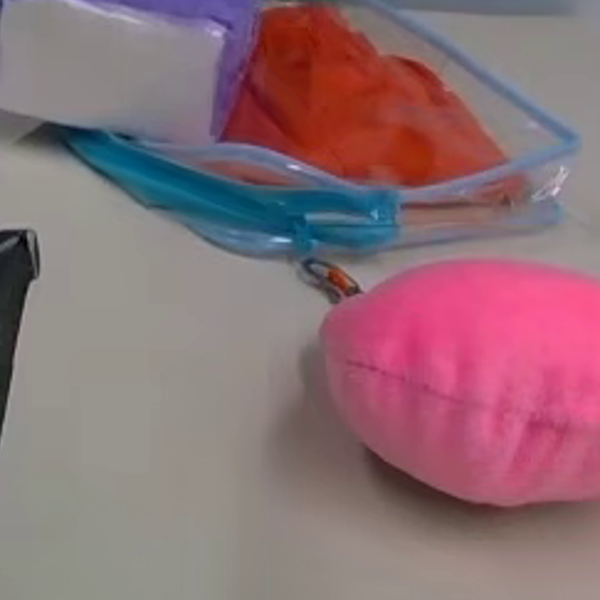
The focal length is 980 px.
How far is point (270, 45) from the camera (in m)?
0.481
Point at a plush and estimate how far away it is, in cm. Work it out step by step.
Pixel: (514, 383)
Opposite edges: (517, 262), (517, 504)
Size in the image = 504 - 262 = 242 px
True size ≈ 5.7 cm
Depth = focal length * true size / size in the image = 980 * 5.7 / 242 = 23.1 cm
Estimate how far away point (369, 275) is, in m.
0.362
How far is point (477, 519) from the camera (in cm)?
23.8
